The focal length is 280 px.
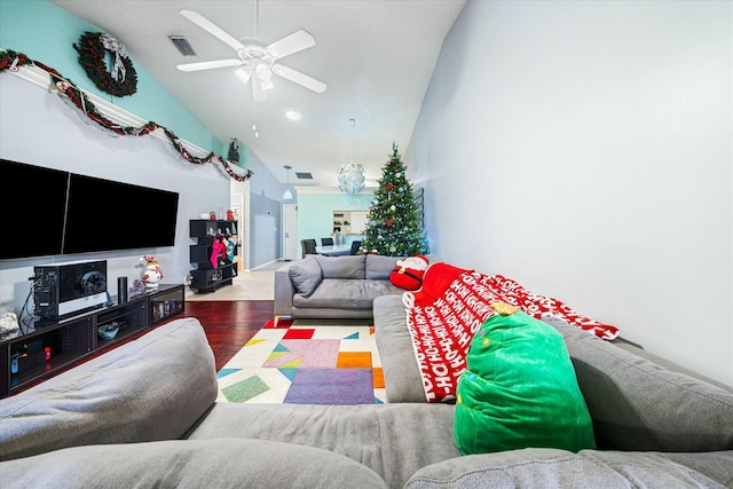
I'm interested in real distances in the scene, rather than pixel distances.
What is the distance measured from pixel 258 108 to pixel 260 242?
4131mm

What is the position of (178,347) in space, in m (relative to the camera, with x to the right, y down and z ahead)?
(-0.62, 0.34, 0.91)

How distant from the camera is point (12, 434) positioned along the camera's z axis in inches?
18.7

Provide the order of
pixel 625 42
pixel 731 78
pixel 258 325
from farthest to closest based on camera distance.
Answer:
1. pixel 258 325
2. pixel 625 42
3. pixel 731 78

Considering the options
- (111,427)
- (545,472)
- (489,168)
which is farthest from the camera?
(489,168)

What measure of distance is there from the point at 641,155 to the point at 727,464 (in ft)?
3.06

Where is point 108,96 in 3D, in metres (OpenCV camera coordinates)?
(-2.99, -1.71, 3.20)

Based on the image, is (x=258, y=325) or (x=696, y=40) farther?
(x=258, y=325)

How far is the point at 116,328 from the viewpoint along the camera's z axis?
2.66m

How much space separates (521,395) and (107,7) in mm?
4542

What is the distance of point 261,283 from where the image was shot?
5.71 metres

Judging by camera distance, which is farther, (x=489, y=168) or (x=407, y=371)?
(x=489, y=168)

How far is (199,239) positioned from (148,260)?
1.26m

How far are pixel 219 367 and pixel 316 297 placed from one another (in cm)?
114

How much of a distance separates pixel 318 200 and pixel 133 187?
646 centimetres

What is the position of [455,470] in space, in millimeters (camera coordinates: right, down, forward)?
(127, 323, 396)

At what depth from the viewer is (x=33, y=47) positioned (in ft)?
8.07

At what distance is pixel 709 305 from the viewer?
0.80 m

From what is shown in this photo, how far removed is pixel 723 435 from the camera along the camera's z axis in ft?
1.76

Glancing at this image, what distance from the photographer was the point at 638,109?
3.24ft

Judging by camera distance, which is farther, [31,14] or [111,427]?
[31,14]

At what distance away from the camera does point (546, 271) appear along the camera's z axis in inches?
59.7

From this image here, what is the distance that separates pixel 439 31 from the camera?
120 inches
